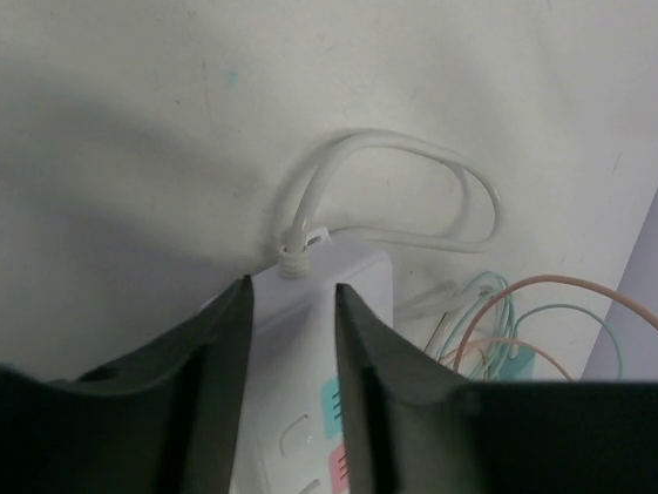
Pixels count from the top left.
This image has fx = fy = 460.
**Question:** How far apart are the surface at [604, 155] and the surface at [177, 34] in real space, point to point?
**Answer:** They're about 46.4 centimetres apart.

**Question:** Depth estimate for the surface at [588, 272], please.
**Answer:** Its depth is about 55.1 centimetres.

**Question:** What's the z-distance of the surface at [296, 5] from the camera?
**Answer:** The camera is 16.6 centimetres from the surface at [296, 5].

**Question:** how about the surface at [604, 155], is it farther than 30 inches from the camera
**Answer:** no

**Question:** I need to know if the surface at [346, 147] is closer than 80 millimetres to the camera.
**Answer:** no

